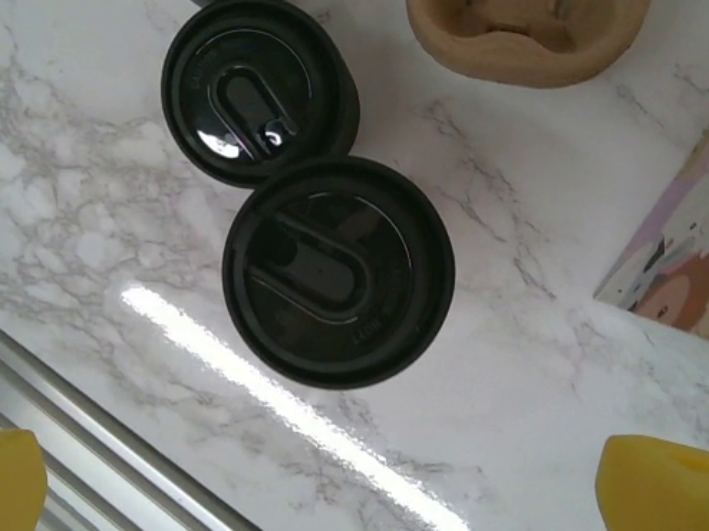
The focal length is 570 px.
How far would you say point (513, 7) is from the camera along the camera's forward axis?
28.8 centimetres

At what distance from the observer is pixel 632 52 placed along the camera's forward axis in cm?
29.7

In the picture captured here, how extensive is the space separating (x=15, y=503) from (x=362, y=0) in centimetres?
30.3

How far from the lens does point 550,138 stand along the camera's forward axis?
0.305m

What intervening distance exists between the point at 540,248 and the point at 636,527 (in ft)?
0.766

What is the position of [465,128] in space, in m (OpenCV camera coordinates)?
(0.060, -0.075, 0.311)

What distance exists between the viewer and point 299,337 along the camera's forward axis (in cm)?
20.6

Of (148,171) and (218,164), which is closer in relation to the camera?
(218,164)

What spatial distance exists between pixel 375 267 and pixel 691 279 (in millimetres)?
117

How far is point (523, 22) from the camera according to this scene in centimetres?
28.7

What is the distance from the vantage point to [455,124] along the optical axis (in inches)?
12.27

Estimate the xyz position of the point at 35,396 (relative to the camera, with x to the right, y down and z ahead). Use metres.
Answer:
(-0.209, 0.086, 0.358)

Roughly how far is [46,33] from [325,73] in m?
0.218

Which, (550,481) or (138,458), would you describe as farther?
(138,458)

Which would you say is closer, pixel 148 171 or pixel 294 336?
pixel 294 336

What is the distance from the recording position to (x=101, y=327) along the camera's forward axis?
0.348 metres

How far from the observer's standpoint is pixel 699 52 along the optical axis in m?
0.293
